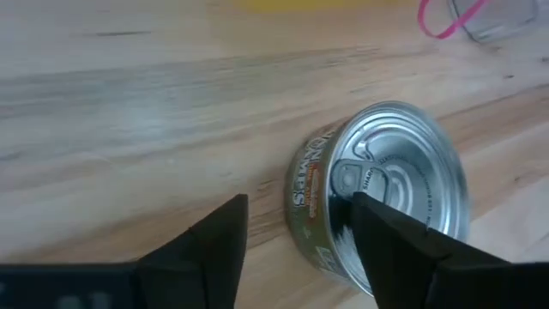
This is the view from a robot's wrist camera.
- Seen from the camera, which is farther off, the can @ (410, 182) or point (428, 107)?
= point (428, 107)
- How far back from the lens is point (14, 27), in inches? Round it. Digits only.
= 4
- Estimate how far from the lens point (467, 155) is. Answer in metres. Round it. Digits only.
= 0.17
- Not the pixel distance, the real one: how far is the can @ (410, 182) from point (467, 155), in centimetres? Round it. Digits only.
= 9
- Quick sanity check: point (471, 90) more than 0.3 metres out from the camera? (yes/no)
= No
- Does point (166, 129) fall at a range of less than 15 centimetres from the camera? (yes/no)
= Yes
